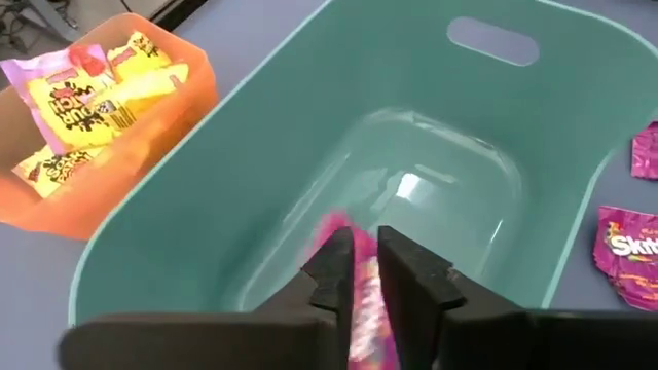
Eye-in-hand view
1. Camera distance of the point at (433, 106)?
Somewhere near 28.3 cm.
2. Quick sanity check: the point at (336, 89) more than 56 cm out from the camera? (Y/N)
N
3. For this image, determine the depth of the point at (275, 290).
24.5 cm or so.
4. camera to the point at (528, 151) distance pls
I'd say 25.3 cm.
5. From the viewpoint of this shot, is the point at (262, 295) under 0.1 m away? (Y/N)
N
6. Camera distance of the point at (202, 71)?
Its depth is about 27.7 cm.
